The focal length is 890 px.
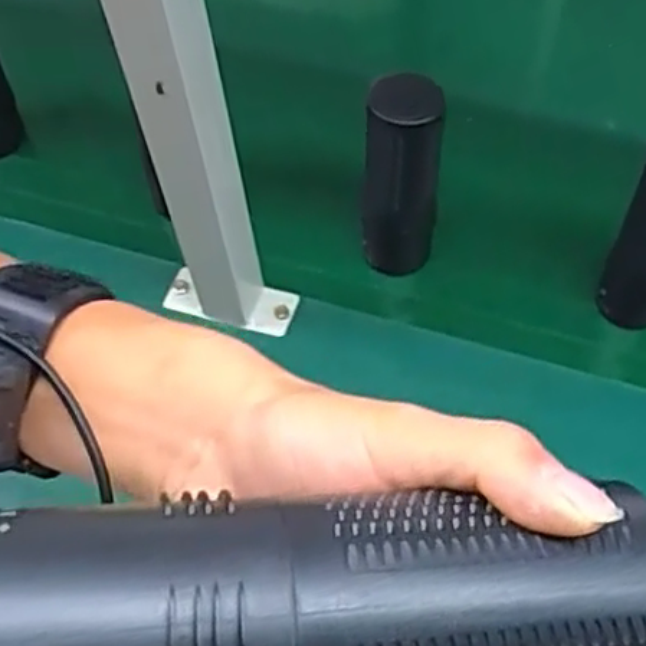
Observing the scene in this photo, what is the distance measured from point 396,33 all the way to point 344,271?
0.583 metres

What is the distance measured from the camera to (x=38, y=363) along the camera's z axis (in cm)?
28.6

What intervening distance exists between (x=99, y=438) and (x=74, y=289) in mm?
51

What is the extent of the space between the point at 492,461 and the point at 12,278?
0.173m

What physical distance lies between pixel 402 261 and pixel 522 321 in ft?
0.357

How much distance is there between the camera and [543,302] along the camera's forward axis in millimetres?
700

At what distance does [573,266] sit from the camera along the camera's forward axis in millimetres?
698

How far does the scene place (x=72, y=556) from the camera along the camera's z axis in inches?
7.85

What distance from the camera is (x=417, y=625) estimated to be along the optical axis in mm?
197

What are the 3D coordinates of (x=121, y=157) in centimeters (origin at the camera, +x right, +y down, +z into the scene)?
(-17.5, -14.7, 78.9)

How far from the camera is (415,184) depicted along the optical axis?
63.3 cm

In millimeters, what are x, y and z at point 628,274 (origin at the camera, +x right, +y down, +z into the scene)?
(221, -36, 623)

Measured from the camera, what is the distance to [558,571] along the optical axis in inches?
8.15

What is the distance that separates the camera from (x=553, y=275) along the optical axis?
2.307 feet

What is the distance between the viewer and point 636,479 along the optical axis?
620 mm

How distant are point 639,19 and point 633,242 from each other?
1.708 ft

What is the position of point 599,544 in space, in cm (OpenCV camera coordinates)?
(6.7, 5.3, 21.2)
